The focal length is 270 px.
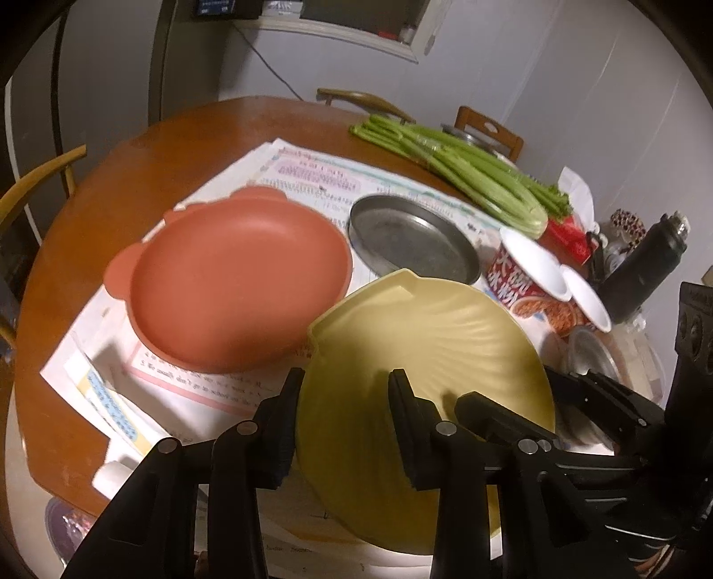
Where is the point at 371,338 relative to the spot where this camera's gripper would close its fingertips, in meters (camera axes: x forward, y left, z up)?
(0.010, -0.010, 0.017)

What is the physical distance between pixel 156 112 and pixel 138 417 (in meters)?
0.936

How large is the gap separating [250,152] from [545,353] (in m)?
0.435

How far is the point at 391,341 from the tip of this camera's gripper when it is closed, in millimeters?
30

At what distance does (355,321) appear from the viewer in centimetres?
14.0

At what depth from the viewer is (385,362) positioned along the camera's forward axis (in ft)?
0.451

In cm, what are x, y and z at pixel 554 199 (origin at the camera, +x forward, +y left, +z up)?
(39.6, -39.2, 20.4)

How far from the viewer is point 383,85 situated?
103.9 centimetres

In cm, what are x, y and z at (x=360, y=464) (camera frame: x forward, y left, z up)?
(10.0, -0.4, -6.7)

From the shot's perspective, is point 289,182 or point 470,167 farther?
point 470,167

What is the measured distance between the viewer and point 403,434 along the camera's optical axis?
0.272 feet

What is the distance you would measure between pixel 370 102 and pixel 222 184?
1.182m

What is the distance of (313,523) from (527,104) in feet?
5.781

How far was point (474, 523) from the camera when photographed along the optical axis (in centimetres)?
4.2

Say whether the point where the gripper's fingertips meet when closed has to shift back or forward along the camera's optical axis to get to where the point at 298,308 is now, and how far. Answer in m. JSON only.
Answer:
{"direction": "forward", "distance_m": 0.045}

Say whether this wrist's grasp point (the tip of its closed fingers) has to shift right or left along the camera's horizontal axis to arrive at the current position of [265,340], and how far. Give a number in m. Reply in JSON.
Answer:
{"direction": "left", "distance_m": 0.050}

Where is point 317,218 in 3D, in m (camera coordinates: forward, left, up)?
(0.206, 0.026, 0.067)

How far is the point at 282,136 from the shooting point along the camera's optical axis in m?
0.369

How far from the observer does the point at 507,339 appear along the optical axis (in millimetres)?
157

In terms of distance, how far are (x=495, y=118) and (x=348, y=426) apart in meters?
1.730

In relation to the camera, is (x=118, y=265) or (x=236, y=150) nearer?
(x=118, y=265)

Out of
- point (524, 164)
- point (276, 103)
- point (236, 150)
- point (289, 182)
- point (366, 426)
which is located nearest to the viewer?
point (366, 426)

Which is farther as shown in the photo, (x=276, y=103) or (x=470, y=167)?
(x=276, y=103)

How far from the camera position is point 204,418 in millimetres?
122

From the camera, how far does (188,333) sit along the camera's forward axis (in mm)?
141

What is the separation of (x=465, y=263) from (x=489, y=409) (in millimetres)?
199

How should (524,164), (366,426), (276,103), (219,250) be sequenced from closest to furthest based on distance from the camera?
1. (366,426)
2. (219,250)
3. (276,103)
4. (524,164)
